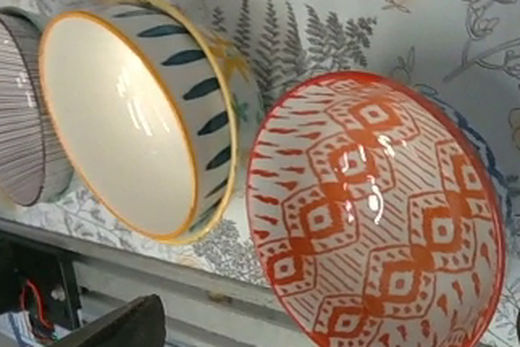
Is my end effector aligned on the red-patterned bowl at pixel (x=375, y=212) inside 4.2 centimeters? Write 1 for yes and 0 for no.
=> 0
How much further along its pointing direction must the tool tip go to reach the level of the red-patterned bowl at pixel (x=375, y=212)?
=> Approximately 9.7 centimeters
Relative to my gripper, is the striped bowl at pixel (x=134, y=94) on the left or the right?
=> Left
